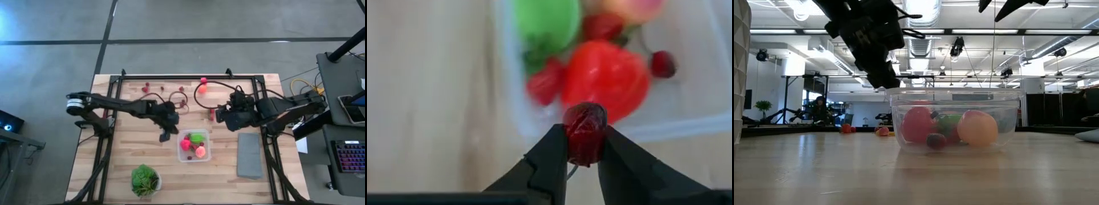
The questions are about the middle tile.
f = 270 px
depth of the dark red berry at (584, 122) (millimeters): 95
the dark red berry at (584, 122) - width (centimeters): 1.4
